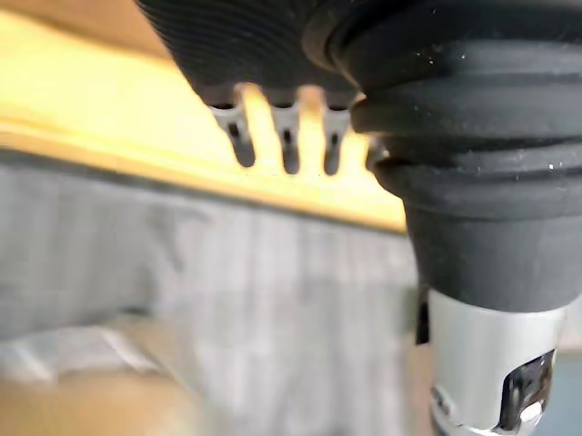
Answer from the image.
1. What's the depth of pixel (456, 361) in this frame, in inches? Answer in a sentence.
Seen from the camera, pixel (456, 361) lies at a depth of 3.5 in.
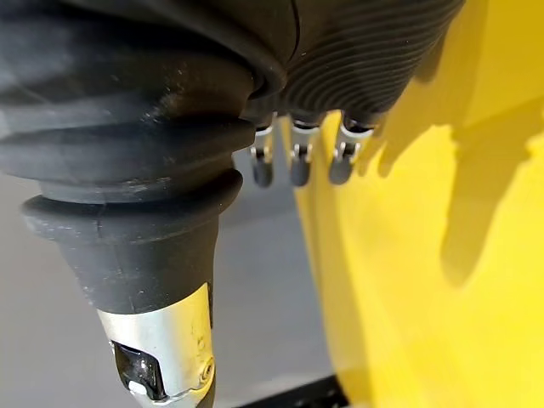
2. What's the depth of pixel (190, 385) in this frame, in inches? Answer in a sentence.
Seen from the camera, pixel (190, 385) lies at a depth of 3.4 in.
